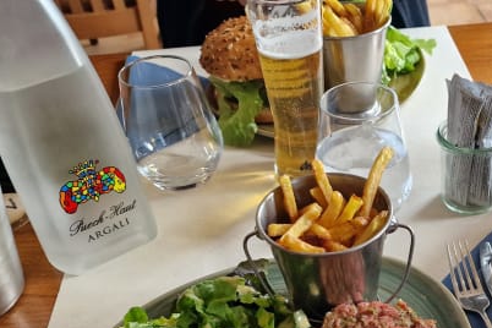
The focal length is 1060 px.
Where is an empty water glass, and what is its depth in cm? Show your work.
Location: (169, 121)
Edge pixels: (146, 58), (191, 185)
Apparent size = √((191 − 146)² + (185 − 58)²) = 135 px
Actual size ≈ 11.2 cm
Distance from the camera = focal length × actual size ÷ apparent size = 1060 × 11.2 ÷ 135 = 87.9 cm
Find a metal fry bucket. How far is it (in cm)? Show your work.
Location: (329, 267)
Edge pixels: (256, 216), (399, 290)
Apparent size = √((399 − 256)² + (290 − 216)²) = 161 px
Actual size ≈ 10.9 cm
Distance from the camera = focal length × actual size ÷ apparent size = 1060 × 10.9 ÷ 161 = 71.8 cm
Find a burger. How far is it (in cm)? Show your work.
Location: (235, 81)
Edge pixels: (227, 20), (245, 145)
Apparent size = √((245 − 227)² + (145 − 20)²) = 126 px
Actual size ≈ 10.9 cm
Distance from the camera = focal length × actual size ÷ apparent size = 1060 × 10.9 ÷ 126 = 91.7 cm
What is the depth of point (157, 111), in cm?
85.2
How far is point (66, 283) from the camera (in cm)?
82.3
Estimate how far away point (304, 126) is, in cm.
86.9
